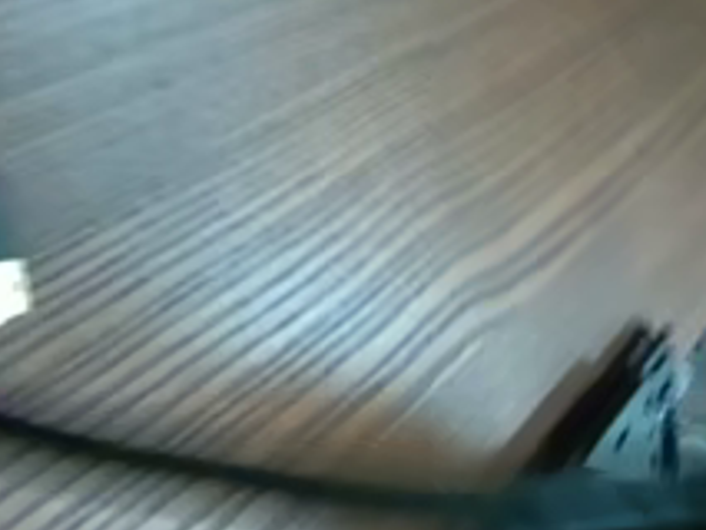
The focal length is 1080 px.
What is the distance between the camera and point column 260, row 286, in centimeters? 37.8 centimeters
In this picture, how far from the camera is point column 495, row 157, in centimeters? 48.8 centimeters
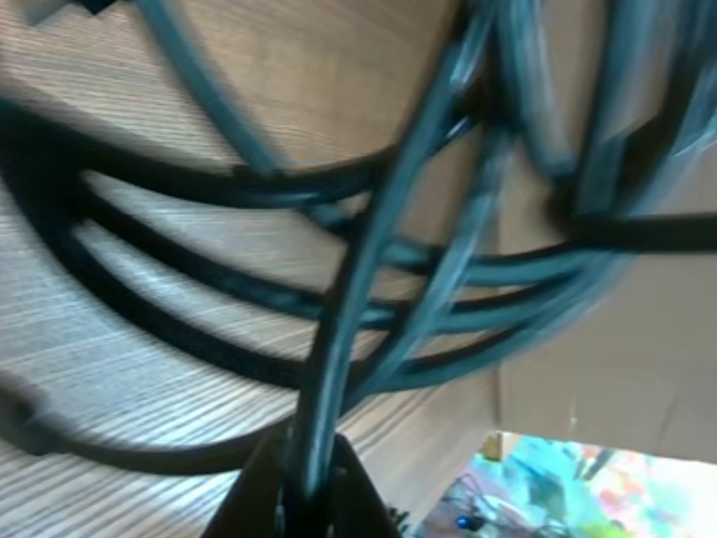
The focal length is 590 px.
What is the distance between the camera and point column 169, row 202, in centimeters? 33.7 centimeters
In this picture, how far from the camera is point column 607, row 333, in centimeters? 87.4 centimeters
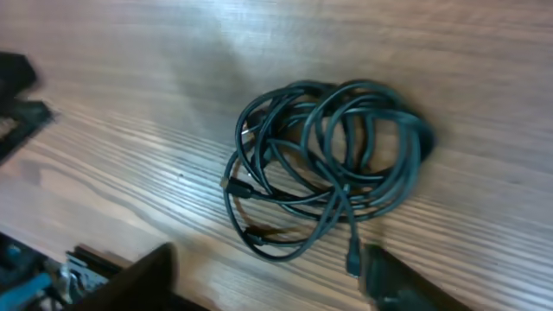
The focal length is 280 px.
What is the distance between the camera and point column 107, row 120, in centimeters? 33.1 centimeters
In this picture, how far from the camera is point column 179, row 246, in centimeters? 34.7 centimeters
